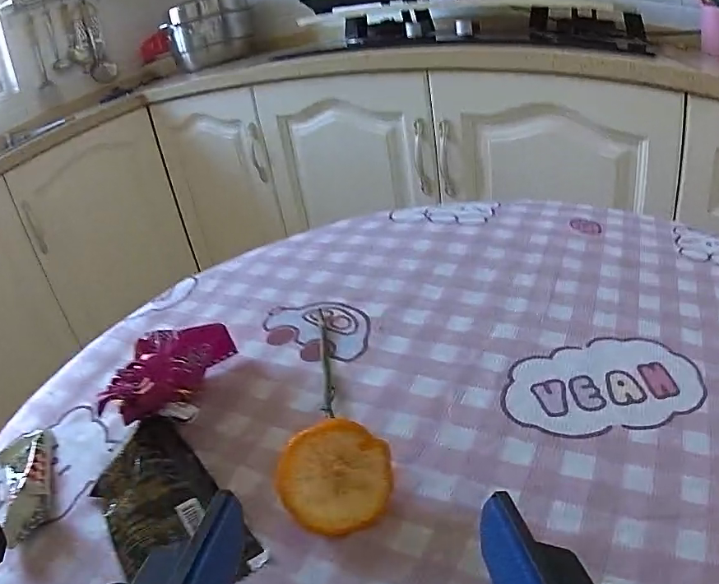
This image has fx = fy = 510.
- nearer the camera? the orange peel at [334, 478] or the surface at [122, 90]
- the orange peel at [334, 478]
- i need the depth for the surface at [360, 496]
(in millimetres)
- 159 millimetres
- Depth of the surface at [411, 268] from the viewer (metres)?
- 0.308 metres
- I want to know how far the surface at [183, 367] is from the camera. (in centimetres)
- 21.6 centimetres
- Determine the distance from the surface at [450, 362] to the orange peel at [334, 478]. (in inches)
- 3.6 inches
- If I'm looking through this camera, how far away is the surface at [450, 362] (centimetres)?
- 23.0 centimetres
